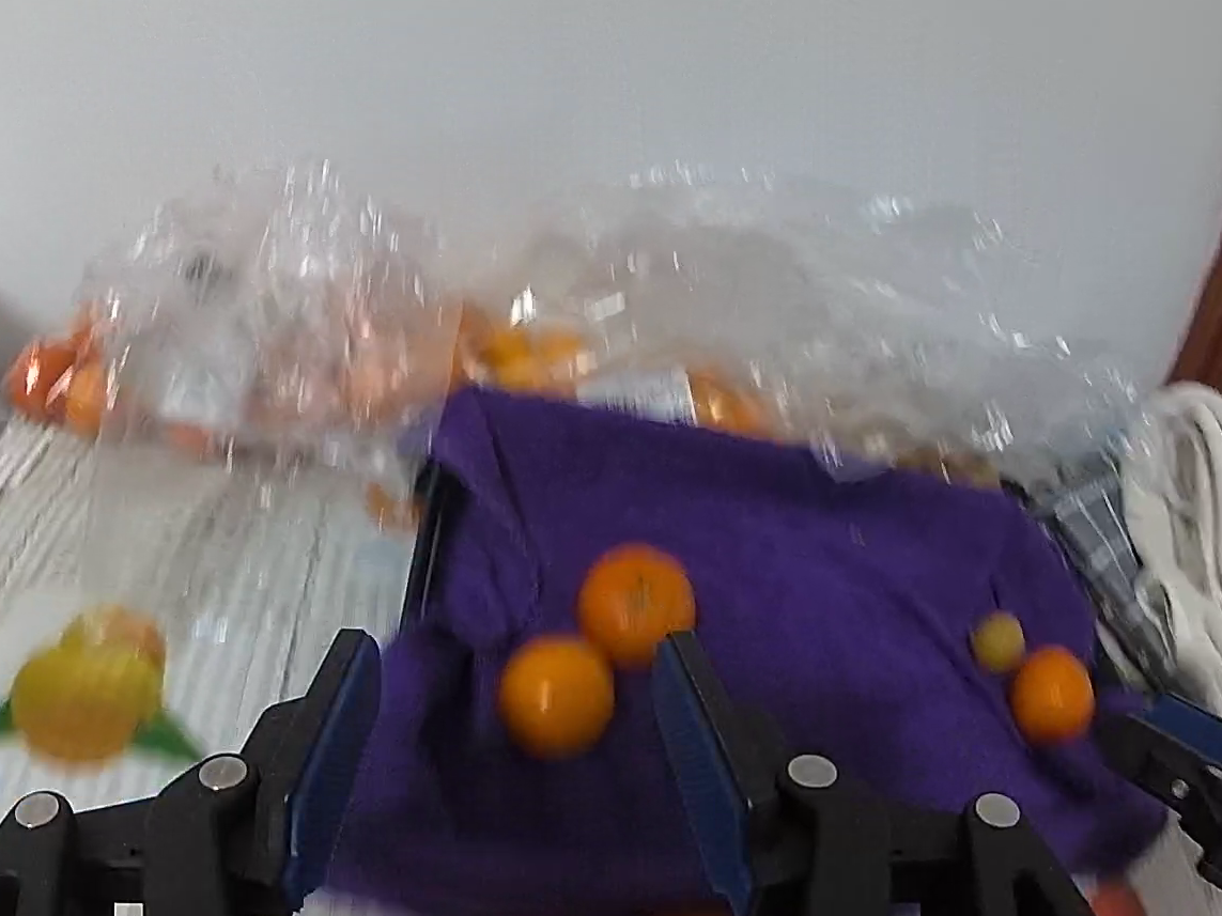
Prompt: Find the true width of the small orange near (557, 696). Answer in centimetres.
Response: Approximately 3.4 centimetres.

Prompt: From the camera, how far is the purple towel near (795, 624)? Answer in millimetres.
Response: Approximately 248 millimetres.

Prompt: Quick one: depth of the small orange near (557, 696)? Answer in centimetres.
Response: Approximately 17.8 centimetres.

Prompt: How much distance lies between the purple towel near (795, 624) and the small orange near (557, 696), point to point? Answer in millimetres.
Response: Approximately 124 millimetres.

